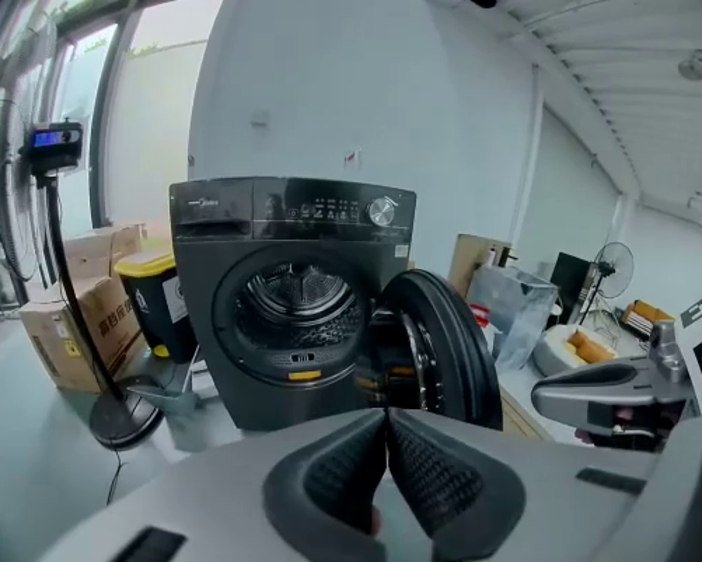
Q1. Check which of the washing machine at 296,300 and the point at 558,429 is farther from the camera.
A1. point at 558,429

